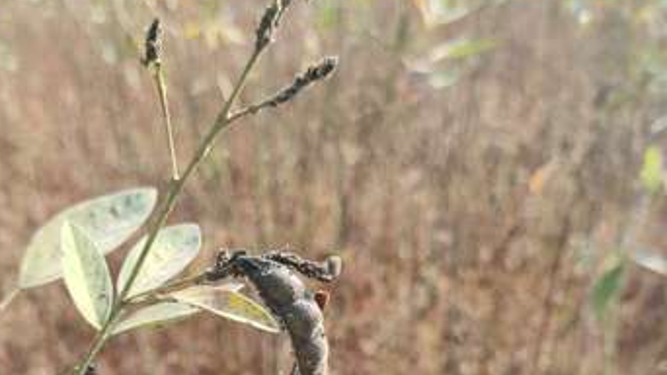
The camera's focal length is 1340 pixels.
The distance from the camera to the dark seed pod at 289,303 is 12 inches.
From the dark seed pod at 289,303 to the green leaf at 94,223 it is 4 inches.
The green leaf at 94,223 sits 15 inches from the camera.
